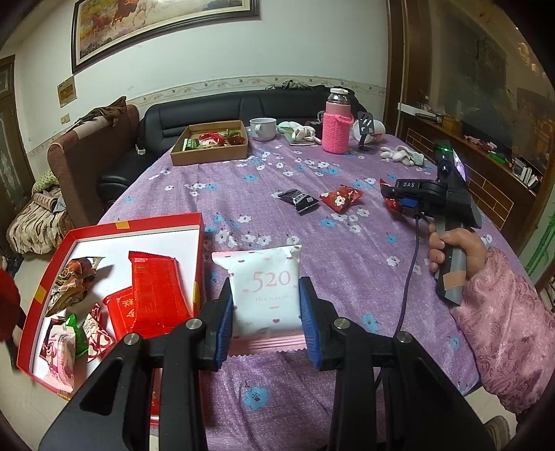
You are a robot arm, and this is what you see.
Q1. Taking the point at 163,254 as the reference, how far behind it is the point at 392,141 in depth?
A: 9 cm
B: 41 cm
C: 19 cm
D: 87 cm
A1. B

Q2. What distance is there between the point at 355,286 and the point at 340,312?
A: 8 cm
B: 4 cm
C: 17 cm
A2. B

Q3. distance camera the point at 340,312
A: 9 cm
B: 20 cm
A3. B

Q4. Check whether the point at 407,171 lies at a greater depth than the point at 322,94.
A: Yes
B: No
A4. B

Q5. nearer the camera? the point at 322,173 or the point at 355,286
A: the point at 322,173
B: the point at 355,286
A5. B

Q6. Distance of the point at 322,173 relative to the point at 392,141?
A: 47 cm
B: 71 cm
A6. A

